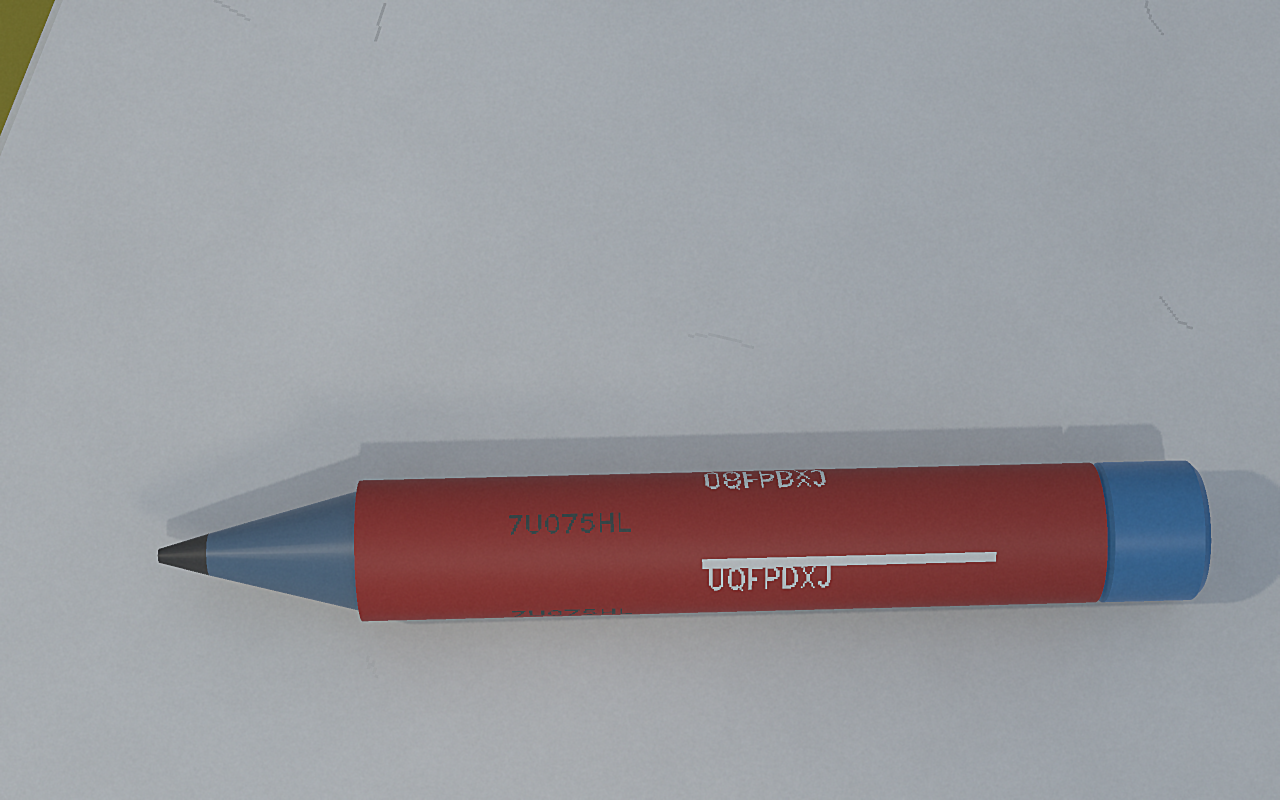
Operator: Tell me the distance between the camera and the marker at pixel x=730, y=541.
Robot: 291 millimetres
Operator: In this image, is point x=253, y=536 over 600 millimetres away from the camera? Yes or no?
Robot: no
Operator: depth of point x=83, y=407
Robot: 316 millimetres
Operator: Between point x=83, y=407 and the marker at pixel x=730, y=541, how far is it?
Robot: 93 millimetres
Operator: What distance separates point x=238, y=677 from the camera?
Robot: 302 millimetres
